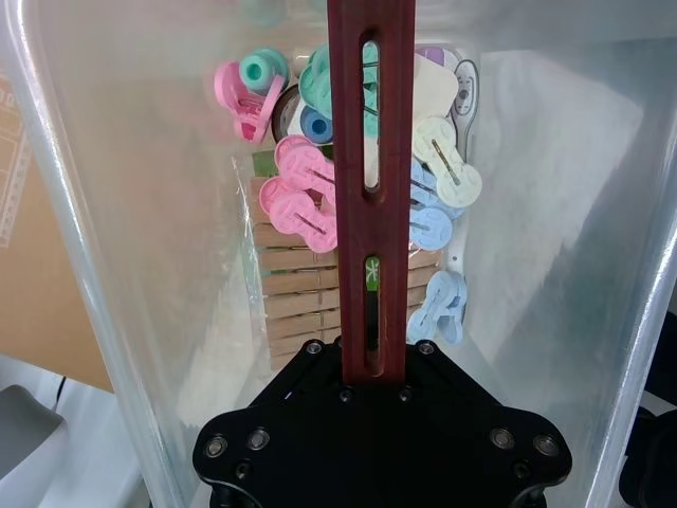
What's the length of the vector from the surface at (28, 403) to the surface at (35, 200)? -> ~270 mm
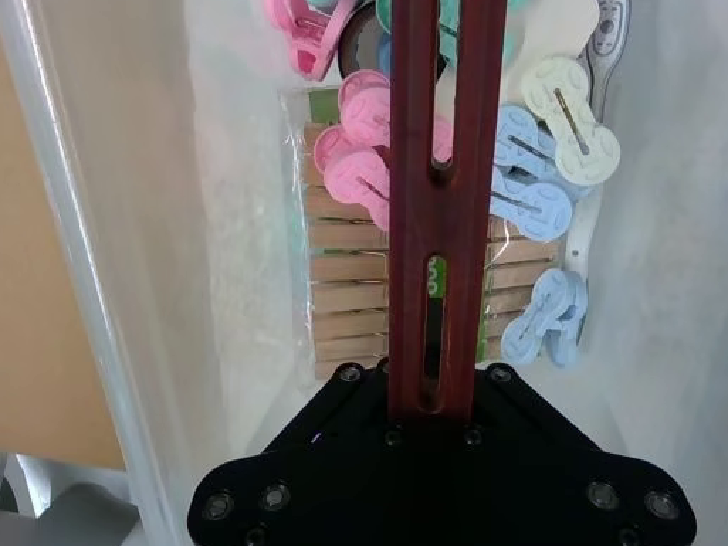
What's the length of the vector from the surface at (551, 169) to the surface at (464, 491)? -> ~175 mm
